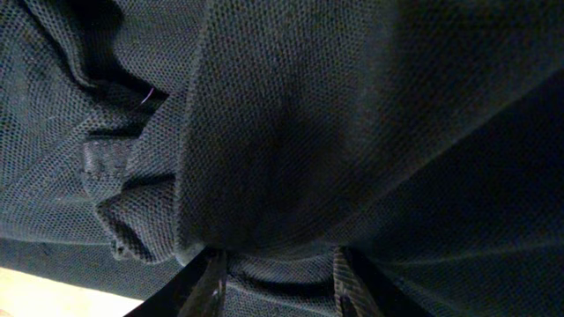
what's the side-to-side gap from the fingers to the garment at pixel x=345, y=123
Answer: Best guess: 0.016 m right.
